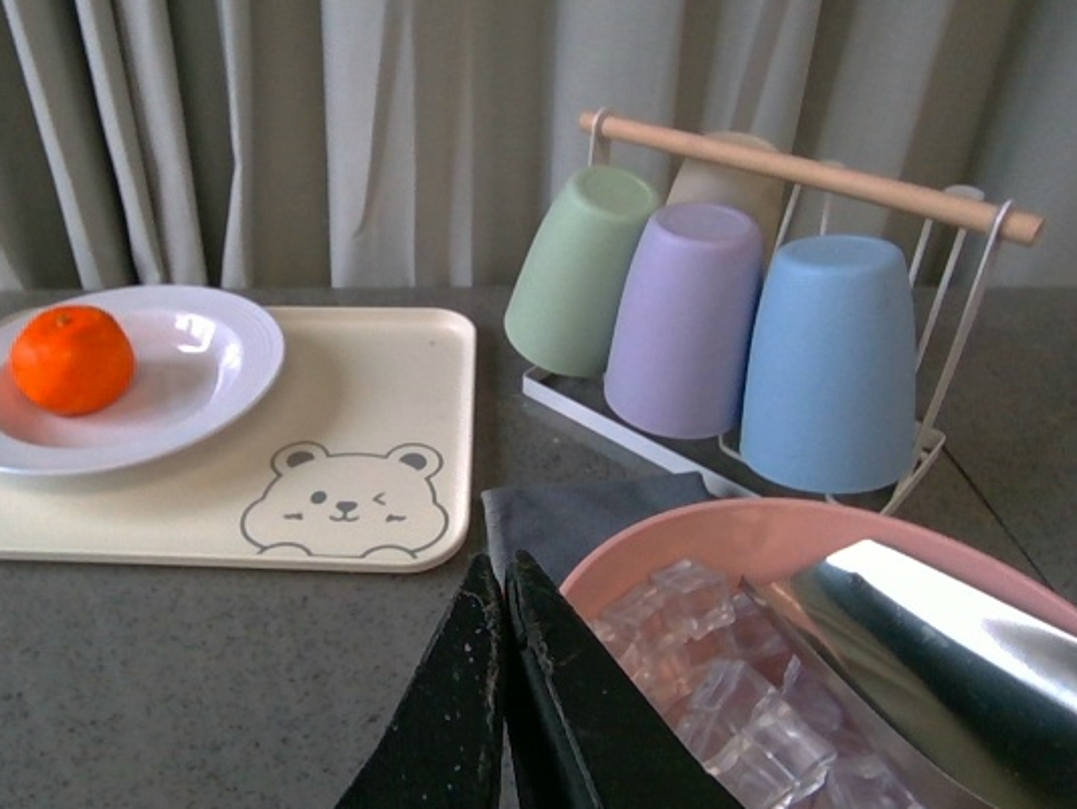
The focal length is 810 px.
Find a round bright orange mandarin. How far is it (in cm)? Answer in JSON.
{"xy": [69, 356], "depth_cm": 50.2}
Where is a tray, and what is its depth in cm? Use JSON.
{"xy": [344, 476], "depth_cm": 48.0}
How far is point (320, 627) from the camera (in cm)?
38.7
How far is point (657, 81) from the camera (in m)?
0.558
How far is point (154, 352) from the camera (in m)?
0.589
